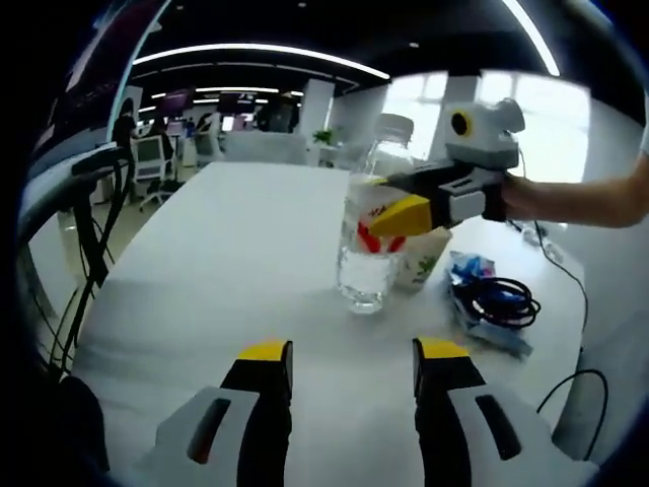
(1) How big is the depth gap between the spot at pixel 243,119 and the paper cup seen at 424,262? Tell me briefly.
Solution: Looks like 88.8 inches.
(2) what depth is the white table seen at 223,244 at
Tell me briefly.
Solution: The depth is 10.4 inches.
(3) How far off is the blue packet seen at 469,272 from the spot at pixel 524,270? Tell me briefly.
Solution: Just about 13.0 inches.
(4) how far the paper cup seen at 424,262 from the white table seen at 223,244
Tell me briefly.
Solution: Close to 10.3 inches.
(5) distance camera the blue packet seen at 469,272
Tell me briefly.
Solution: I'd estimate 10.9 inches.
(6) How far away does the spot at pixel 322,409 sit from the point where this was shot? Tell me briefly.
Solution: About 4.6 inches from the camera.
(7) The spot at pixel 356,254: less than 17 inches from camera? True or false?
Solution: true
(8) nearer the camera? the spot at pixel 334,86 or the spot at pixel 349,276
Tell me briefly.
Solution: The nearer one is the spot at pixel 349,276.
